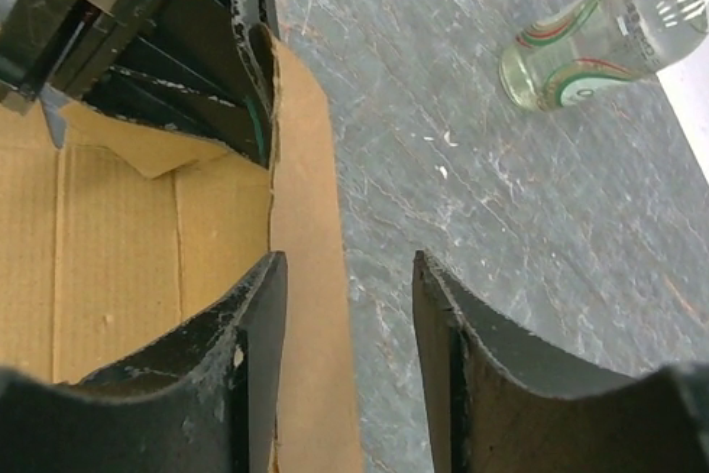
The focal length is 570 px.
How far laterally do the gripper fingers have to travel to be aligned with the cardboard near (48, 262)? Answer: left: 11.8 cm
How far forward must the end effector still travel before its fingertips come level with the cardboard? Answer: approximately 4.2 cm
